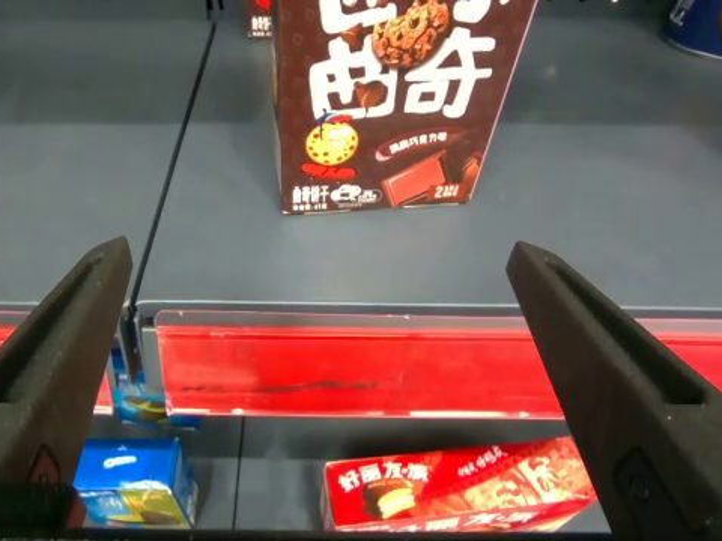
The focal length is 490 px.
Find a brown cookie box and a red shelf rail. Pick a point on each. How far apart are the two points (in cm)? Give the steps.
Brown cookie box: at (403, 98), depth ~ 19.4 cm
Red shelf rail: at (336, 368), depth ~ 20.1 cm
Gap in the image plane ~ 11.2 cm
Depth gap = 20.1 - 19.4 = 0.7 cm
Distance = sqrt(gap in the image plane**2 + depth gap**2) = sqrt(11.2**2 + 0.7**2) = 11.2 cm
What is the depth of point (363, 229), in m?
0.23
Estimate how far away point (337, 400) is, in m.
0.21
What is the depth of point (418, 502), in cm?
43.9
